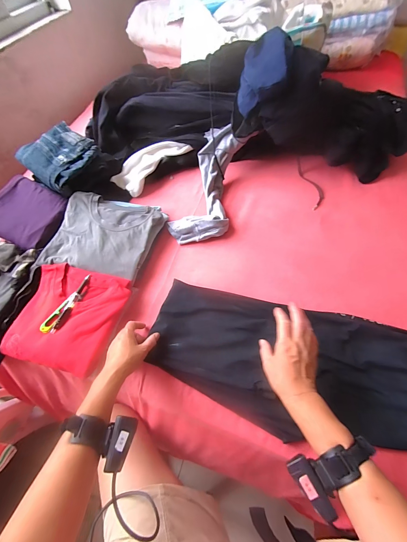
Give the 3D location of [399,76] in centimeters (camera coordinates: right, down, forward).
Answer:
(94.9, -94.3, 121.3)

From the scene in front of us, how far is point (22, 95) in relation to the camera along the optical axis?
99.1cm

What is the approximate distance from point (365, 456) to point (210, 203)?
2.019 feet

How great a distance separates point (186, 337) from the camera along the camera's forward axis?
536mm

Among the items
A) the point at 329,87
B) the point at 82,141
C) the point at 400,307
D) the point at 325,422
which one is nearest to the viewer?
the point at 325,422

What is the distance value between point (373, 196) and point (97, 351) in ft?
2.832

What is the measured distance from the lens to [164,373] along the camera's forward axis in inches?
20.22

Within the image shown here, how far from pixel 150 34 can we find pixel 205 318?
135.5 centimetres

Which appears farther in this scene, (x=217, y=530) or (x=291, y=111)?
(x=291, y=111)

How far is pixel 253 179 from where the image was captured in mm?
804

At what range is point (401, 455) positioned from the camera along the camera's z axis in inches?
16.98

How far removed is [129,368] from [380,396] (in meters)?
0.469

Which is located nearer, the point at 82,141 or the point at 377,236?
the point at 377,236

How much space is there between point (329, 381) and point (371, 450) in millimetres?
193

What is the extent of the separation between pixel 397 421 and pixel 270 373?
0.847 feet

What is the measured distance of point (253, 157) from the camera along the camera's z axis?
2.827 ft

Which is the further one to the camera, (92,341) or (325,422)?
(92,341)

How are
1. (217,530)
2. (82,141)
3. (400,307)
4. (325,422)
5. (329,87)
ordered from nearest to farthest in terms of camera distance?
(325,422) < (217,530) < (400,307) < (329,87) < (82,141)

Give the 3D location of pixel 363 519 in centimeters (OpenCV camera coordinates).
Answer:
(18.1, 28.1, 28.4)

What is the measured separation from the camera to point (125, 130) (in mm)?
864

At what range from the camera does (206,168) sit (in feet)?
2.492

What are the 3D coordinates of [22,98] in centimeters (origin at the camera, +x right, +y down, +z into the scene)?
(-71.9, -68.5, 99.6)

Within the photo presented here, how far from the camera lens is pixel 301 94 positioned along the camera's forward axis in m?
0.645
